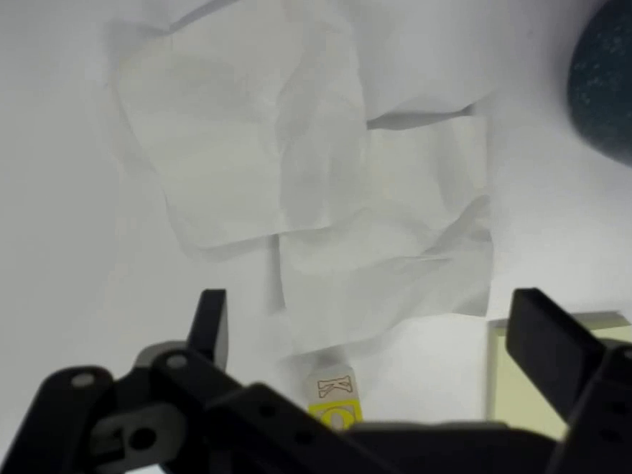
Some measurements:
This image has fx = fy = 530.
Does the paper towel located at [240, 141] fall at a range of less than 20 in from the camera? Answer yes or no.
yes
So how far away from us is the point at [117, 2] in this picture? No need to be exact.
10 in
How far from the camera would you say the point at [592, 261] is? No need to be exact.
12 in
